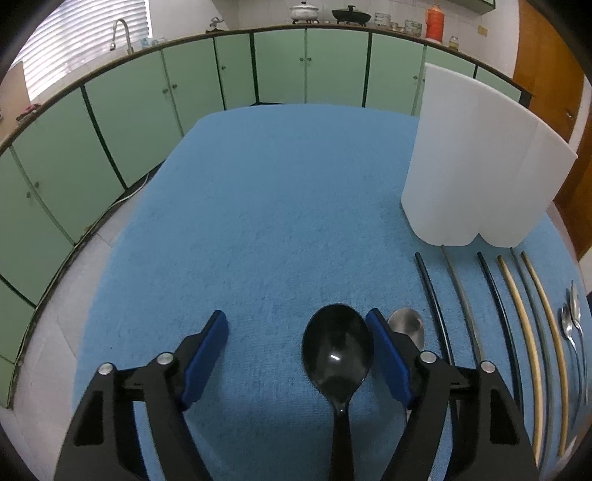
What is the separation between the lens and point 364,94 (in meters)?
1.30

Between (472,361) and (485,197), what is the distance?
0.11 meters

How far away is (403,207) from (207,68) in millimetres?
1616

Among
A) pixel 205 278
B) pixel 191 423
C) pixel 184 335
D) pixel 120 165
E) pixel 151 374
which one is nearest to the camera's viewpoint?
pixel 151 374

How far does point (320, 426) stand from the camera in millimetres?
87

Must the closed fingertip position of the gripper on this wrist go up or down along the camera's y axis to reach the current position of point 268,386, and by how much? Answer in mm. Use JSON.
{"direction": "down", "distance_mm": 34}

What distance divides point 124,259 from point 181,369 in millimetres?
132

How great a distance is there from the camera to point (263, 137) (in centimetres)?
25.2

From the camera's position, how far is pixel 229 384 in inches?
3.96

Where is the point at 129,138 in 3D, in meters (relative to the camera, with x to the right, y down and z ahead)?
(-0.892, -0.604, 0.855)

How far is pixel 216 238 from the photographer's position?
0.16 metres

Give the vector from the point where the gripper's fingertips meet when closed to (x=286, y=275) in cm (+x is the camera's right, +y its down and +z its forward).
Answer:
(-0.6, -2.0, 0.9)

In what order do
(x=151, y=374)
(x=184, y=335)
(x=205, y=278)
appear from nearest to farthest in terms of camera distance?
(x=151, y=374)
(x=184, y=335)
(x=205, y=278)

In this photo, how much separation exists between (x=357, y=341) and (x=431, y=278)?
0.255ft

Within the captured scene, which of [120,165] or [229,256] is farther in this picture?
[120,165]

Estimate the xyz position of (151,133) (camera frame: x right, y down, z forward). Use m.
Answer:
(-0.825, -0.674, 0.962)

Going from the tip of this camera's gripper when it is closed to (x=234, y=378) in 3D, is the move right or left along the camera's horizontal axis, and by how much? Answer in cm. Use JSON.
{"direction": "left", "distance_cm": 3.2}

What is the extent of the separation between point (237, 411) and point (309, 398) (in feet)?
0.12

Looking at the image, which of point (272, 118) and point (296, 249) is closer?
point (296, 249)

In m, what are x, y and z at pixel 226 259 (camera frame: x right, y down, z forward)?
(-0.046, 0.006, 0.147)

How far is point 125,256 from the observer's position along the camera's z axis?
0.491ft

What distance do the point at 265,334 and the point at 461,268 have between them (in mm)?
148

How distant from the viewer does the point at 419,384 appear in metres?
0.06

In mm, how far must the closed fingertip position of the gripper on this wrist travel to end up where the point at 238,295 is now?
35

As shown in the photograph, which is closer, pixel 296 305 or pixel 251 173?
pixel 296 305

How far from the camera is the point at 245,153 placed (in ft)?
0.75

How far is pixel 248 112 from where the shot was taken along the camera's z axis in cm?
31.6
